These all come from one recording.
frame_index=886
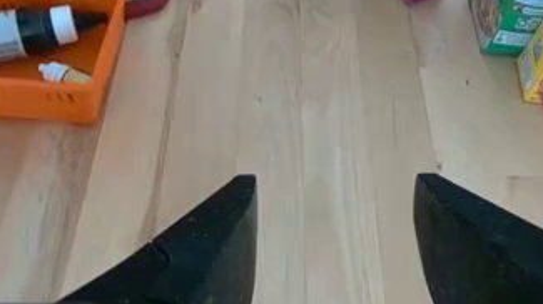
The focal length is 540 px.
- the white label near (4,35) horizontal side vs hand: left
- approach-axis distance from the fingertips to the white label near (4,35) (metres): 0.273
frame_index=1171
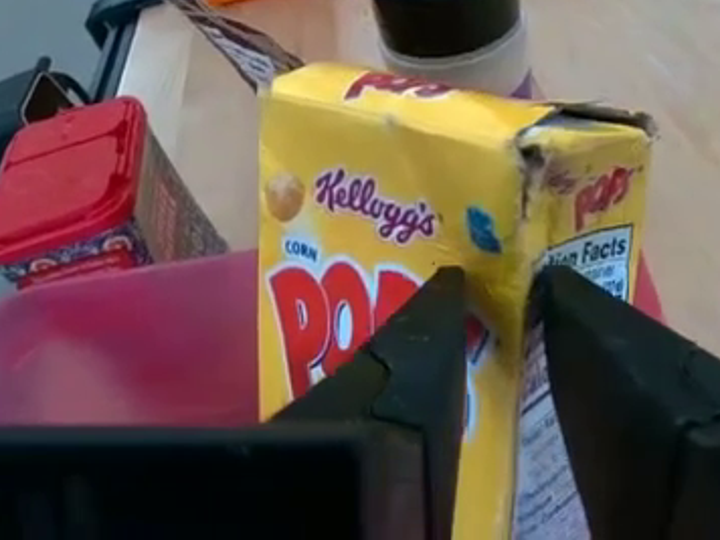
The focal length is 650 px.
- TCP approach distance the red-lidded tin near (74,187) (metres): 0.088
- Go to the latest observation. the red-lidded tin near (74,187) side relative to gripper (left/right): left
